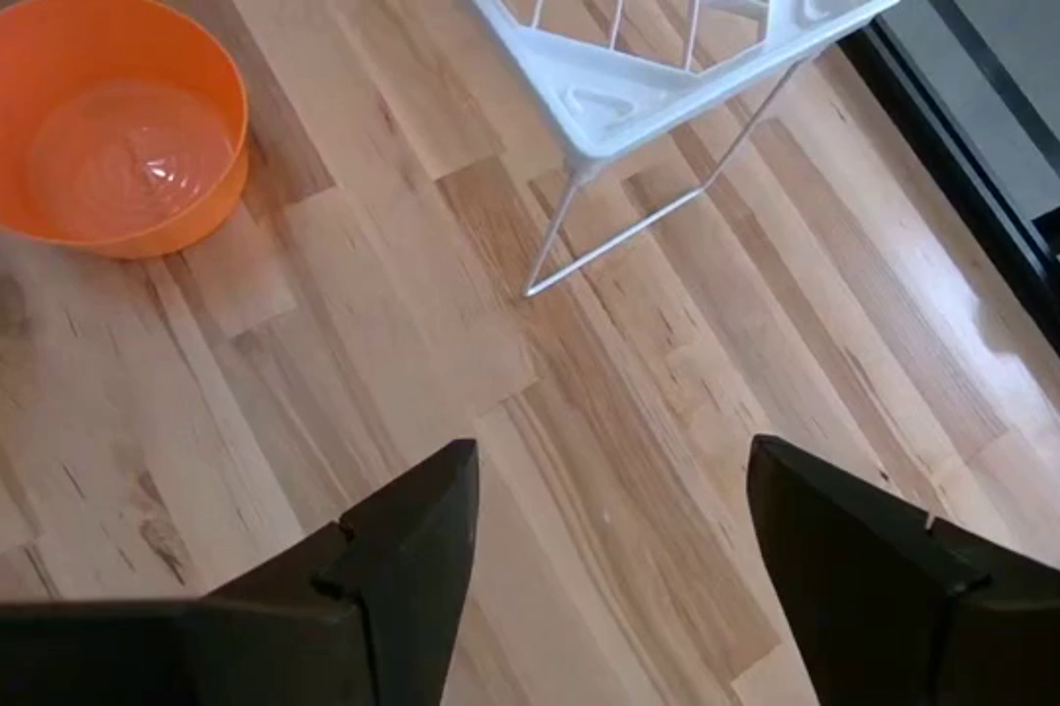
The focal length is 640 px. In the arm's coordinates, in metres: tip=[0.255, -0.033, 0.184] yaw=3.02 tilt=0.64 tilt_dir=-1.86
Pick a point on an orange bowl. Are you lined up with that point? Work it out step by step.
Orange bowl: pixel (85, 114)
Where the gripper would land if it went straight down: (534, 506)
Gap right in the image ~ -0.220 m
Gap up in the image ~ 0.180 m
Image right, in the arm's axes = (cos(yaw), sin(yaw)) = (cos(3.02), sin(3.02)) = (-0.993, 0.121)
Image up, in the arm's axes = (-sin(yaw), cos(yaw)) = (-0.121, -0.993)
Move = gap right * image right + gap up * image up = -0.220 * (-0.993, 0.121) + 0.180 * (-0.121, -0.993) = (0.197, -0.205) m
New position = tip + move = (0.255, -0.033) + (0.197, -0.205) = (0.452, -0.238) m
Length of the move = sqrt(0.197**2 + (-0.205)**2) = 0.284 m
Lined up (within 0.02 m)? 0.284 >= 0.02, so no
